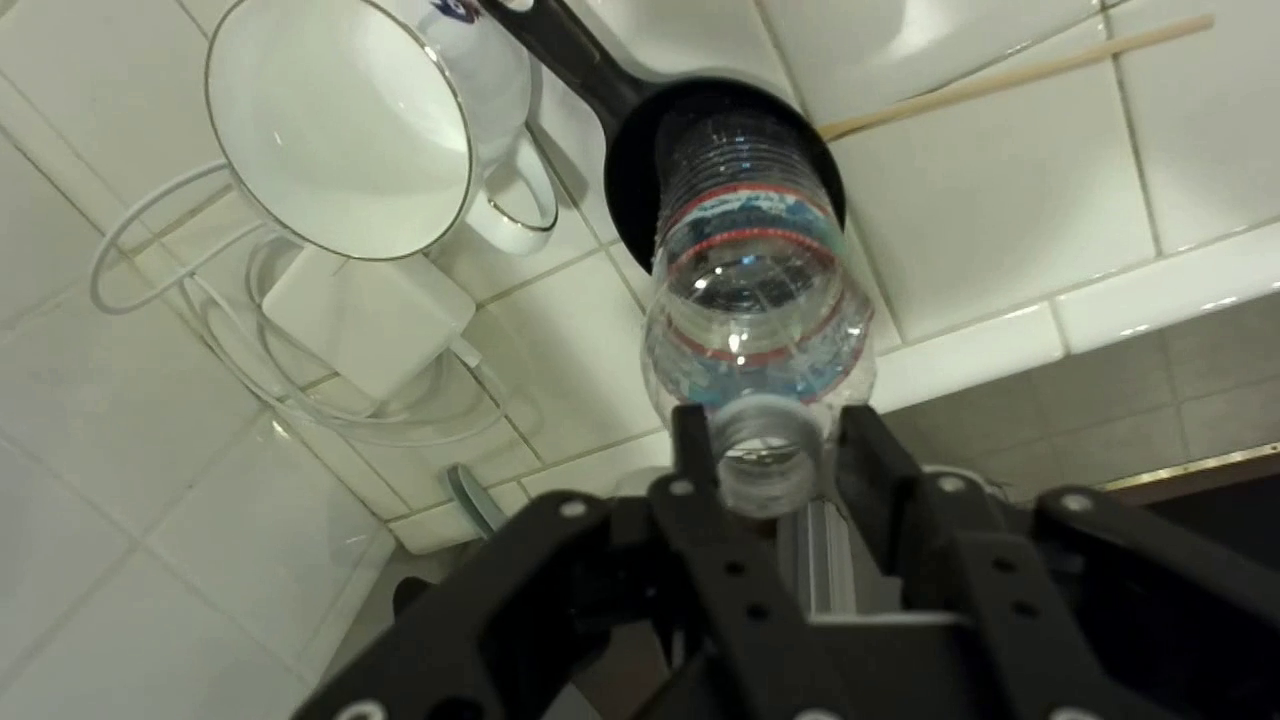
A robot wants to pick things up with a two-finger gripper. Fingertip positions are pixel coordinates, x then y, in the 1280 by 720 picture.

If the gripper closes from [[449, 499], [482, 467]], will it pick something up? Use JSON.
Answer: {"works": true}

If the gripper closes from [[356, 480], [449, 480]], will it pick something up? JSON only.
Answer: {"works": false, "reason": "misses"}

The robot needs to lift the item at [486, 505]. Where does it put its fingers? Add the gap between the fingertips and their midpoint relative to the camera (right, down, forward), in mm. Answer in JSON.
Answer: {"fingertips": [[448, 499], [494, 483]], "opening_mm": 38, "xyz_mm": [-110, 80, 461]}

